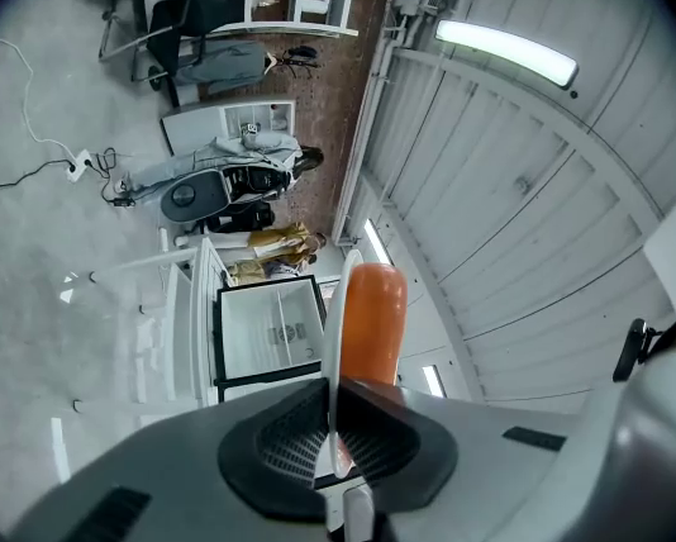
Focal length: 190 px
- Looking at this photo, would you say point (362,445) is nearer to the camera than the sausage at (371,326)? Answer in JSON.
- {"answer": true}
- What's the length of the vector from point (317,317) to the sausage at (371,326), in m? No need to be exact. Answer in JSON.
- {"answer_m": 0.72}
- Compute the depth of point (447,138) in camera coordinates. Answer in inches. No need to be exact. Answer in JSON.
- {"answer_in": 64}
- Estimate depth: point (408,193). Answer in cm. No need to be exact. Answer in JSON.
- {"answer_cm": 240}
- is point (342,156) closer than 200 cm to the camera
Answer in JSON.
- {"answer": false}
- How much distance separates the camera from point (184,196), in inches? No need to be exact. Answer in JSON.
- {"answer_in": 40}
